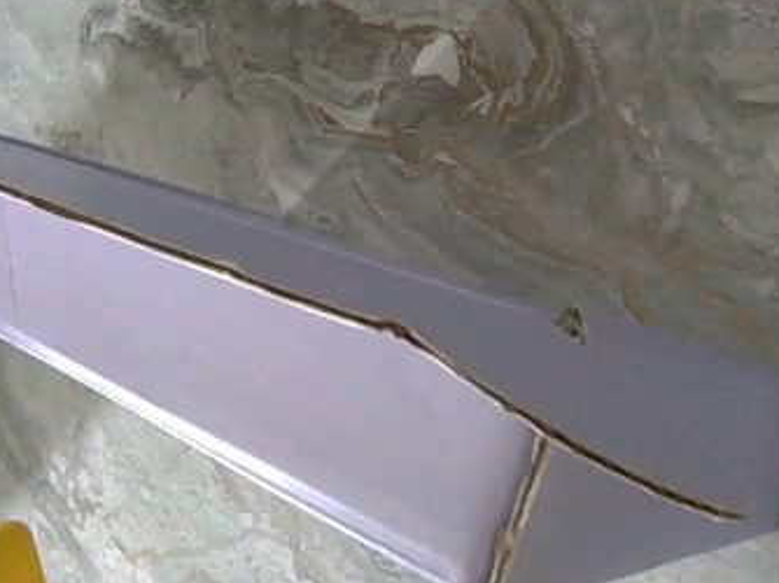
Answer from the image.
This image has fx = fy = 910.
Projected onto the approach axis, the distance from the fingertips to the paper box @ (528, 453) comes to 1.0 inches.
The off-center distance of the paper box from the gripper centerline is 0.4 inches right.
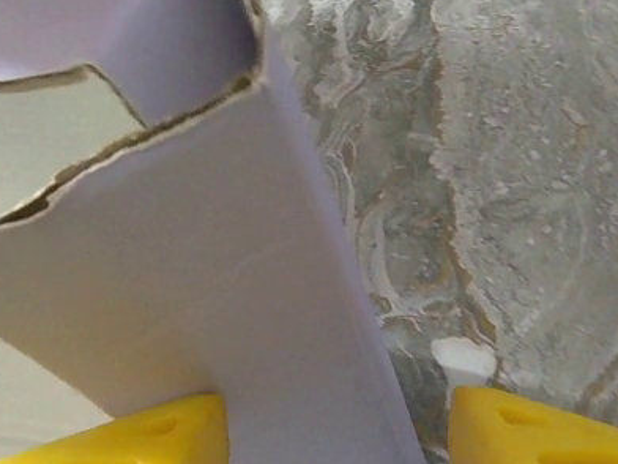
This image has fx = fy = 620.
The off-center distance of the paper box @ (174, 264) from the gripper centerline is 0.8 inches left.
